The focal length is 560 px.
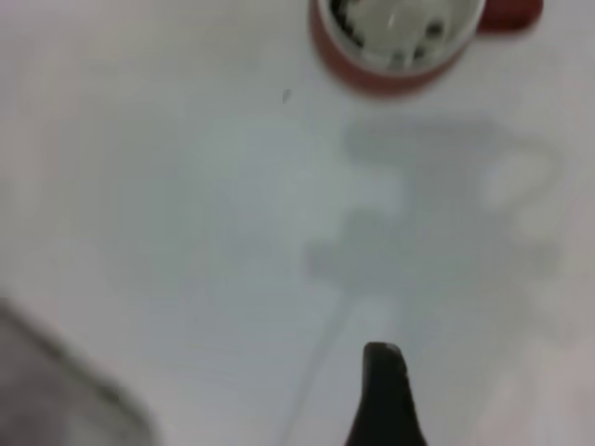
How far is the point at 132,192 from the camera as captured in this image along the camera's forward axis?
37.9cm

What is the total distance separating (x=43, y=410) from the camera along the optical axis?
410 millimetres

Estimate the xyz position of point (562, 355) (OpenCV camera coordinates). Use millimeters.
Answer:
(179, 85, 378)

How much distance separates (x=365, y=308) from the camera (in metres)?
0.382

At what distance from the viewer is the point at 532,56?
0.348 metres

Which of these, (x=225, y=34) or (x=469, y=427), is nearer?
(x=225, y=34)

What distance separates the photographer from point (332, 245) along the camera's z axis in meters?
0.376

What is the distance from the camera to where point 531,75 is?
0.350m

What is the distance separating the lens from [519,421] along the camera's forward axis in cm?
38.9

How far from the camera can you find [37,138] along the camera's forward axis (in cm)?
37.8

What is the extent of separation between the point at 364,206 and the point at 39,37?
0.776 ft

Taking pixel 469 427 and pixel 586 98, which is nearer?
pixel 586 98

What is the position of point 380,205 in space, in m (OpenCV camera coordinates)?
(0.058, -0.014, 0.369)

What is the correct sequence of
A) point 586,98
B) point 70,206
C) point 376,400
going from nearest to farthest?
point 376,400 → point 586,98 → point 70,206

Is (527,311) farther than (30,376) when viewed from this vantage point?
No

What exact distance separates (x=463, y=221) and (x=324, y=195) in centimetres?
9.1

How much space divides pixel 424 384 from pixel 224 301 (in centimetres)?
14.8

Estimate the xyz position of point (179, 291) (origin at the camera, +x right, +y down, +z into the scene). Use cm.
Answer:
(-7.7, 4.4, 38.9)

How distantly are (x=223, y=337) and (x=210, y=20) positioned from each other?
21.0 cm

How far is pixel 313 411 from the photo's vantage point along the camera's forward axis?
39.9 centimetres

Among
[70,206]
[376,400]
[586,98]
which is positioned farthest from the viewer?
[70,206]

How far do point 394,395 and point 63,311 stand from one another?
347mm

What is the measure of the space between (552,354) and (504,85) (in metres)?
0.179
